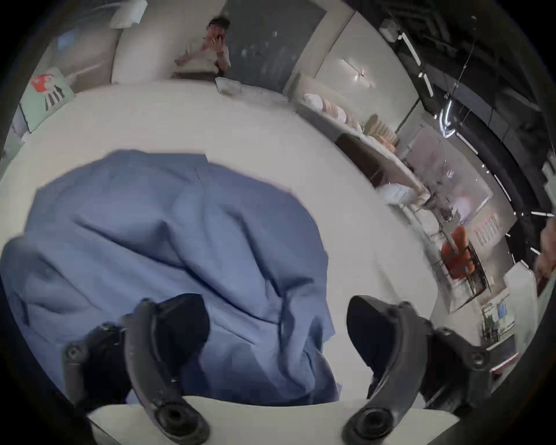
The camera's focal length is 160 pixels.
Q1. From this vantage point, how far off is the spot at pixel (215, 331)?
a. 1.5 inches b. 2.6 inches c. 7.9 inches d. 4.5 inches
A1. d.

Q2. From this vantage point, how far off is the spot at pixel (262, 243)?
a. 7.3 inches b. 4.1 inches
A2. a.

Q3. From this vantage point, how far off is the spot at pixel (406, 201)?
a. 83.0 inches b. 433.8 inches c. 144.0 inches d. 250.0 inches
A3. a.

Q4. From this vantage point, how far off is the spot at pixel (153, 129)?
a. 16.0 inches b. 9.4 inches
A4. b.

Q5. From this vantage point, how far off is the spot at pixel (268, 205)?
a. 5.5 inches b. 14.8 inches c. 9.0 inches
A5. c.

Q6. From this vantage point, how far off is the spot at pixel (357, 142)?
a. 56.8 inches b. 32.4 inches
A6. a.

